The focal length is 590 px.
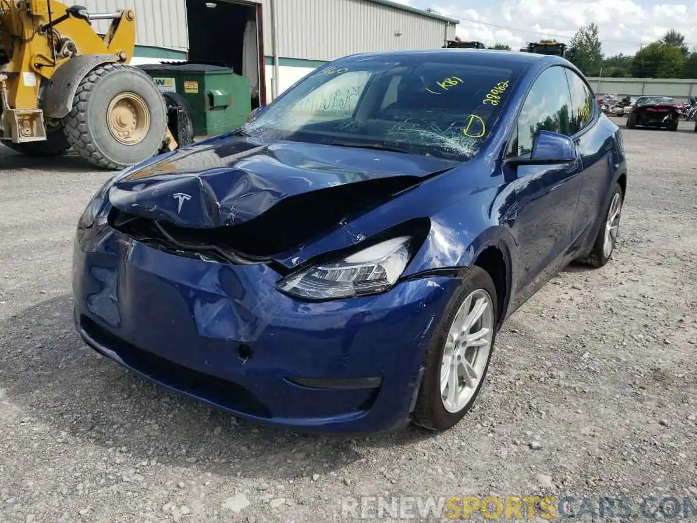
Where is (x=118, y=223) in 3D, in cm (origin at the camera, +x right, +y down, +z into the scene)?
(-95, -16, 246)

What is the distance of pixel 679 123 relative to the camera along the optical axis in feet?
97.6

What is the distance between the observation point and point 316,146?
2985mm

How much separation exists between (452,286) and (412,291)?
19cm

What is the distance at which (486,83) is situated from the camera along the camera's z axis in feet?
10.5

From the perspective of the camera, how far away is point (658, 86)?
56021 millimetres

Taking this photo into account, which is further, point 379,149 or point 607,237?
point 607,237

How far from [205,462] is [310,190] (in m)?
1.10

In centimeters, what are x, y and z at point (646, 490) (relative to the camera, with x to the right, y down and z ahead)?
(110, 85, 220)

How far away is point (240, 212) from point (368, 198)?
1.64ft

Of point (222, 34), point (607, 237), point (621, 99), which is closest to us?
point (607, 237)

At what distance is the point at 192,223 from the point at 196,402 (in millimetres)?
719

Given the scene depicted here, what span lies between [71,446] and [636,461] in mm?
2222

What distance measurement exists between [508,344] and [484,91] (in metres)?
1.40

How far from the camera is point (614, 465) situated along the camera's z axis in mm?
2337

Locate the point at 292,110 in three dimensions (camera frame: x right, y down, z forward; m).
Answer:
(-0.33, -0.89, 3.53)

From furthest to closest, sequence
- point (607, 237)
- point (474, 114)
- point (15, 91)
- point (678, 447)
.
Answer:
point (15, 91), point (607, 237), point (474, 114), point (678, 447)

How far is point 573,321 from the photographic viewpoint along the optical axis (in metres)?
3.75

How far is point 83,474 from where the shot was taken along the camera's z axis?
2.17 metres

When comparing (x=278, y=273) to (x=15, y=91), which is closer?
(x=278, y=273)

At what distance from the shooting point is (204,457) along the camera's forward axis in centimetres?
228

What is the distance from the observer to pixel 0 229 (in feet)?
17.5

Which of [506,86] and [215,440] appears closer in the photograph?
[215,440]
